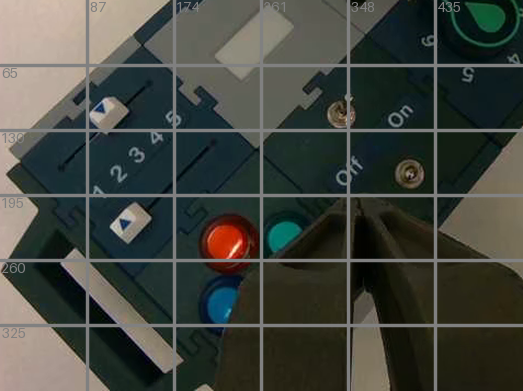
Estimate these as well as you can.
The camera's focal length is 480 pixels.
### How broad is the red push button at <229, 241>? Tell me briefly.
Looks like 3.2 cm.

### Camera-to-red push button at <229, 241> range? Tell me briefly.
25.7 cm from the camera.

